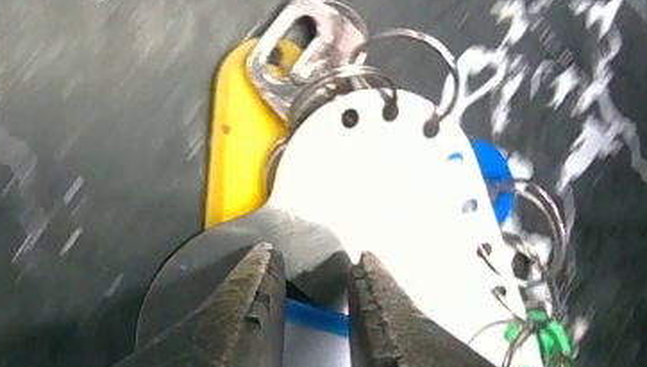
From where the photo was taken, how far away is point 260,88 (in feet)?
0.496

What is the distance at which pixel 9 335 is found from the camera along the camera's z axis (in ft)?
0.447

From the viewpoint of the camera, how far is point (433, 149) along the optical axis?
16.4cm

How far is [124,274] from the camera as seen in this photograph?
14.5cm

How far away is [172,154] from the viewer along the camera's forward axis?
5.80 inches

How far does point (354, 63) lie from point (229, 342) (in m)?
0.081

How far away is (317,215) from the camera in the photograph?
15.5 cm

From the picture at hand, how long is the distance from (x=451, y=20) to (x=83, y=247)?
92 millimetres

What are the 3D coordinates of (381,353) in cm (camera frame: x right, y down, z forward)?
(0.7, 2.0, 9.4)

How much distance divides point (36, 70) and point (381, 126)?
0.067 m

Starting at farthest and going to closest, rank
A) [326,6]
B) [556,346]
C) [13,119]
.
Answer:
[556,346]
[326,6]
[13,119]

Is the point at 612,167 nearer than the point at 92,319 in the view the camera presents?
No

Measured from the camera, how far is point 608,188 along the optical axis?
19.4 centimetres

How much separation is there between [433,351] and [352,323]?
31mm

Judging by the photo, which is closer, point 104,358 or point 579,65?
point 104,358

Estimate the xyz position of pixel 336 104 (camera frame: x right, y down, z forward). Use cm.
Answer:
(0.3, -1.6, 15.5)

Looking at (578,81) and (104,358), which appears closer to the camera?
(104,358)

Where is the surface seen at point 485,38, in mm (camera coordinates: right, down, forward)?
(37, -33, 177)

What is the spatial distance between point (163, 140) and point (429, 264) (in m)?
0.061

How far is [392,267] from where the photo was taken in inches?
6.37

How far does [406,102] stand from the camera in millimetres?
161

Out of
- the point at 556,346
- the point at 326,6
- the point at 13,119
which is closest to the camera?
the point at 13,119

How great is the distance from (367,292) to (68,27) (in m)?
0.072
